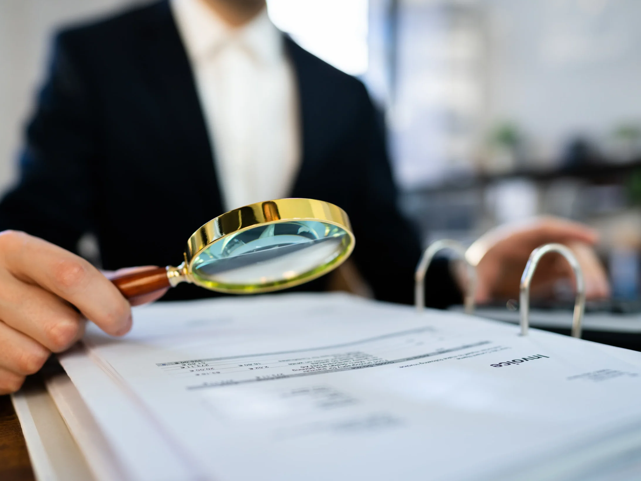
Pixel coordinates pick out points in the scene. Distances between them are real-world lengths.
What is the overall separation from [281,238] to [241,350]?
0.09 m

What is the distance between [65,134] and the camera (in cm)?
92

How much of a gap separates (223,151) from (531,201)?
6.55 ft

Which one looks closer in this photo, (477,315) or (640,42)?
(477,315)

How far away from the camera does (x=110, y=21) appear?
103cm

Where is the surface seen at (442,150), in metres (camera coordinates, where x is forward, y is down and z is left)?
(3.18, -0.59, -0.79)

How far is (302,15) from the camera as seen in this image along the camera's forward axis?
10.1 ft

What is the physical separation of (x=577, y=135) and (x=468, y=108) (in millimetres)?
796

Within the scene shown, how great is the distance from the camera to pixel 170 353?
317 millimetres

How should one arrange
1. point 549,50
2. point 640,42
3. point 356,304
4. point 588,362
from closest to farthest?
1. point 588,362
2. point 356,304
3. point 640,42
4. point 549,50

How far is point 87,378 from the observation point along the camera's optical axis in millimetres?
271

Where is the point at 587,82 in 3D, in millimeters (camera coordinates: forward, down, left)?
(2372, -759, -1286)

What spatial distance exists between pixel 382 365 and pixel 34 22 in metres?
3.35

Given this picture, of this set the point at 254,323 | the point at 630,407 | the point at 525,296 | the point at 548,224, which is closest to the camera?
the point at 630,407

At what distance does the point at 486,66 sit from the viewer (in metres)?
2.95

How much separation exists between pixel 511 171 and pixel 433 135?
69cm

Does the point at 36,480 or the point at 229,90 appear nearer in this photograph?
the point at 36,480

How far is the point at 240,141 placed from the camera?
3.77 feet

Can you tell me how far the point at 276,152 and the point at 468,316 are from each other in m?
0.82

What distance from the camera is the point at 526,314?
35 centimetres

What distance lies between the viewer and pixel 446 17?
311 centimetres

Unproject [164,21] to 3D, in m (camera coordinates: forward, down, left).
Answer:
(1.02, -0.46, 0.33)

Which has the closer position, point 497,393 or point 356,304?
point 497,393
